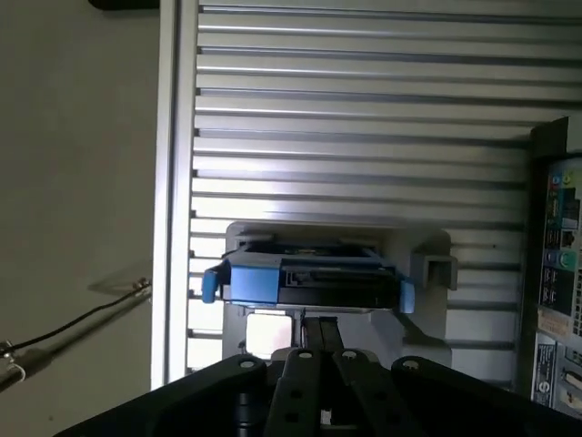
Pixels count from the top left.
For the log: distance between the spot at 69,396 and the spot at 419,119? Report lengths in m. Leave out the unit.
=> 1.402
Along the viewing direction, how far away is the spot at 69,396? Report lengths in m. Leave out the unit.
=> 1.204
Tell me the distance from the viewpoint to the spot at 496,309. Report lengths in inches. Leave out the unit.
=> 13.8
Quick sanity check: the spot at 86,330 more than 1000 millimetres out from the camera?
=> nope
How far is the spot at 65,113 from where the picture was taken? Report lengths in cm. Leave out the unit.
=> 118.2
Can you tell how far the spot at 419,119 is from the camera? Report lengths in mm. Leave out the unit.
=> 345
